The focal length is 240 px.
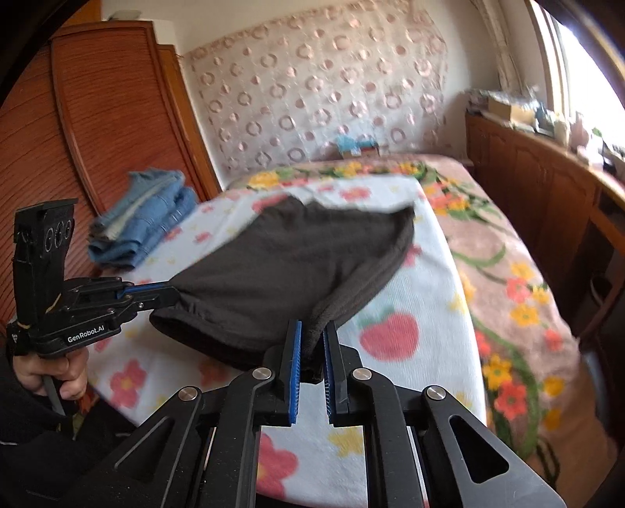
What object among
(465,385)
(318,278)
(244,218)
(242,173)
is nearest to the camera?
(465,385)

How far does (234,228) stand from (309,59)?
1965 mm

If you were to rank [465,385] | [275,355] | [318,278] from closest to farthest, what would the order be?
[275,355] → [465,385] → [318,278]

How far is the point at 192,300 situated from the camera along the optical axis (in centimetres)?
20.2

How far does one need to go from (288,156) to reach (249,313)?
221.3 centimetres

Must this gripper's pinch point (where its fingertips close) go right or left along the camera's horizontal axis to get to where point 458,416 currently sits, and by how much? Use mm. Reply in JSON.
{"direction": "right", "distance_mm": 44}

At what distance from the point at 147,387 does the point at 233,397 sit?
0.754 ft

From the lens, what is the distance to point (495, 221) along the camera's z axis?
27.45 inches

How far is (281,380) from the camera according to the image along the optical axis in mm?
76

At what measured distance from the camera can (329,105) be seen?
68.87 inches

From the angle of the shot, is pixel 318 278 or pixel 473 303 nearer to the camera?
pixel 318 278

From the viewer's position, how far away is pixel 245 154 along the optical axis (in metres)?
2.171

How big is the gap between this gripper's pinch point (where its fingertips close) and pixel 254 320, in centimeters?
8.4

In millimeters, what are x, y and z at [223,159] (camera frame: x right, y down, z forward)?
(-908, -1122, 2232)

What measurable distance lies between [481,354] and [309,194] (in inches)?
19.06

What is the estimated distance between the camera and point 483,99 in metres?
1.157

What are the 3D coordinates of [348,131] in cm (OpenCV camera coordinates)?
(33.1, -119.1, 188.3)

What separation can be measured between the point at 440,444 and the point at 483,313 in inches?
21.51

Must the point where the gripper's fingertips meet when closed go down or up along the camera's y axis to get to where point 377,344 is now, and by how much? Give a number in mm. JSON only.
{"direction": "down", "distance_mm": 31}

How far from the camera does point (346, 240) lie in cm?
28.2

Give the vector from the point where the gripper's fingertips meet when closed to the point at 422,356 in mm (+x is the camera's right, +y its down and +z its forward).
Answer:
(91, 38, 46)

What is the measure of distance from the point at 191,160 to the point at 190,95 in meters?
1.243

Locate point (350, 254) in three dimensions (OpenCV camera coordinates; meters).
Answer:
(0.042, -0.014, 0.256)

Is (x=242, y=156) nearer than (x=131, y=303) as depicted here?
No

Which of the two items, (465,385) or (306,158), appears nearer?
(465,385)

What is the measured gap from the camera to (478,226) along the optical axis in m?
0.695

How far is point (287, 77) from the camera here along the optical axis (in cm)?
161.3
